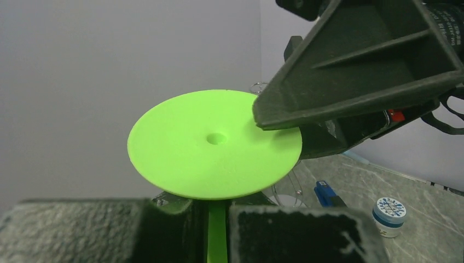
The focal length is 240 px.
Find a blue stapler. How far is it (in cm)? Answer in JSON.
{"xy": [329, 199], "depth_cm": 60.0}
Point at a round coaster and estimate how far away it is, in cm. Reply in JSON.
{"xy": [203, 153], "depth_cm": 9.6}
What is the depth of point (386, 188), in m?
0.673
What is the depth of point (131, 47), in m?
0.546
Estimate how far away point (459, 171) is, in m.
0.663
